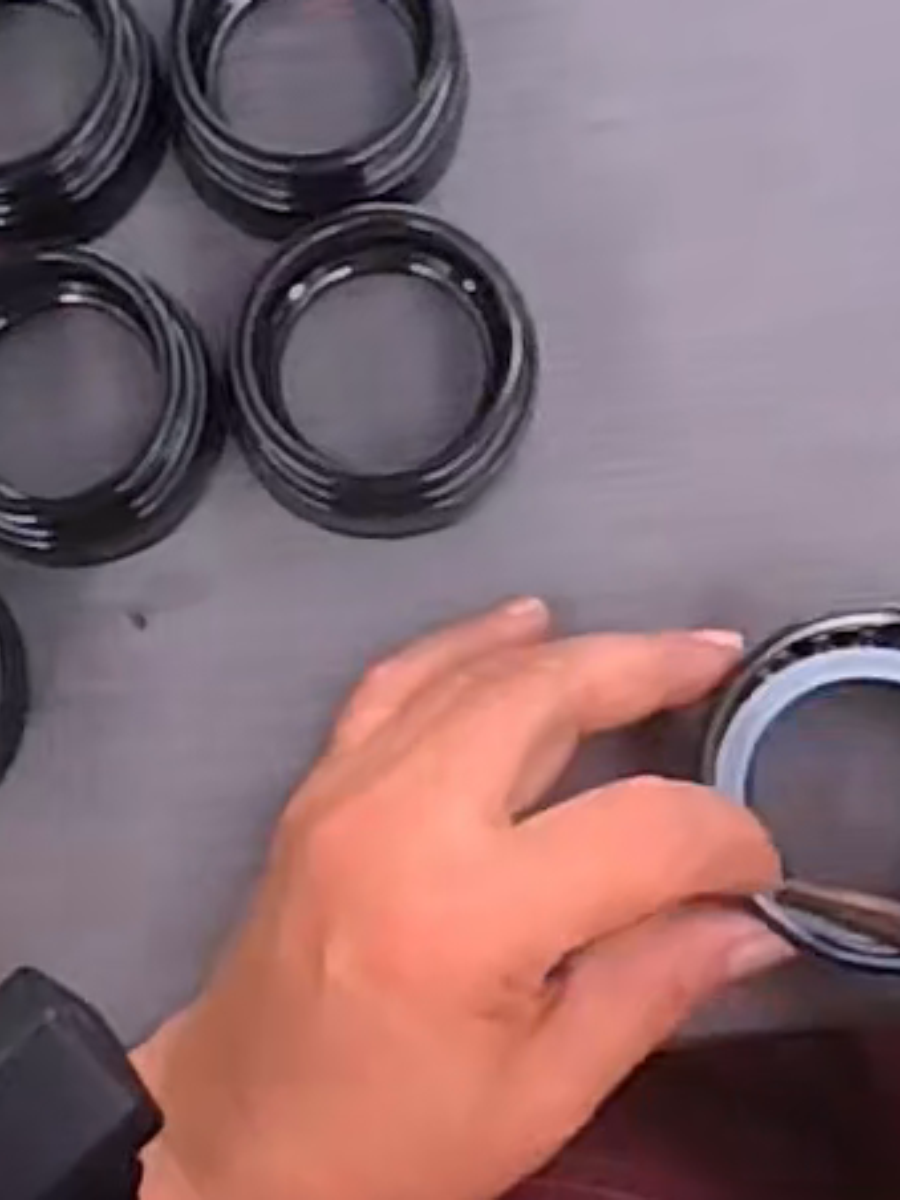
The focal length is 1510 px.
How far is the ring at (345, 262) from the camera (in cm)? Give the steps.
Edges: (383, 202), (383, 538)
Actual span ≈ 7.2 cm
Apparent span = 538 - 202 = 336 px
Distance from the camera = focal length * actual span / apparent span = 1510 * 7.2 / 336 = 32.4 cm
